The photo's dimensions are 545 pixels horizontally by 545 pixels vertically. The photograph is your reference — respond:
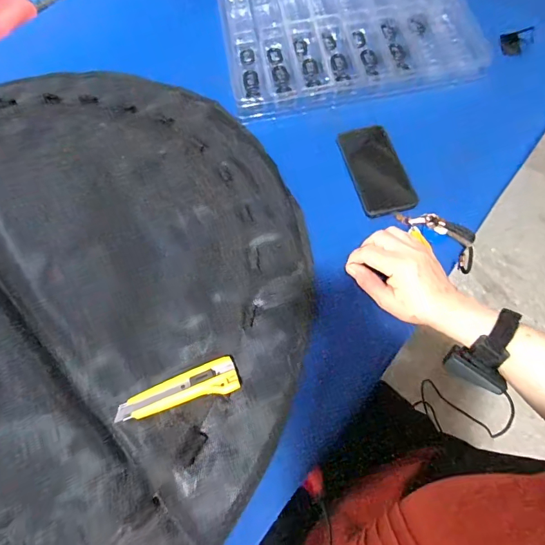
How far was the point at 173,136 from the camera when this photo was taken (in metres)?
0.661

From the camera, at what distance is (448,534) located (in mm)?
260

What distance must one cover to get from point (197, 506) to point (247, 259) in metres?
0.300

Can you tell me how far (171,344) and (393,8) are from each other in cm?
73.7

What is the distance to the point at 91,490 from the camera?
1.435 ft

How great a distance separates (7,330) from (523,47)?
94.1 centimetres

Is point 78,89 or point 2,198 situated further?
point 78,89

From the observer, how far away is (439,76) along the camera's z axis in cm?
69.4

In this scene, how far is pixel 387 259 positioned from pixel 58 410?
43.6cm

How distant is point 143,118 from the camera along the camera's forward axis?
68.6cm

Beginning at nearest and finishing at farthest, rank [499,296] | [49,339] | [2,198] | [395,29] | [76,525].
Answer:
1. [76,525]
2. [49,339]
3. [2,198]
4. [395,29]
5. [499,296]

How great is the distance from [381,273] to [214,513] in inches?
12.97

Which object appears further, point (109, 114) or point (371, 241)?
point (109, 114)

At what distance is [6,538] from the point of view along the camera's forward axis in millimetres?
419

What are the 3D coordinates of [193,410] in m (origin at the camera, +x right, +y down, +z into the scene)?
(-0.092, 0.162, 0.464)

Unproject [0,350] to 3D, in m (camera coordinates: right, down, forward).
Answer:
(-0.359, 0.104, 0.524)

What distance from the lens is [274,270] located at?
549 mm

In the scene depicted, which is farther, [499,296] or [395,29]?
[499,296]

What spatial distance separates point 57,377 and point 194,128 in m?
0.437

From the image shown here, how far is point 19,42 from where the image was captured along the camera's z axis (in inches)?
40.92

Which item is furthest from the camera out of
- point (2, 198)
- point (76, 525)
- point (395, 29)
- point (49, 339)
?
point (395, 29)

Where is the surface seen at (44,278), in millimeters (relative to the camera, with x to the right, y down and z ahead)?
(-332, 9, 578)

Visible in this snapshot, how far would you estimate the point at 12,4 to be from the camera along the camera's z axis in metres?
1.325
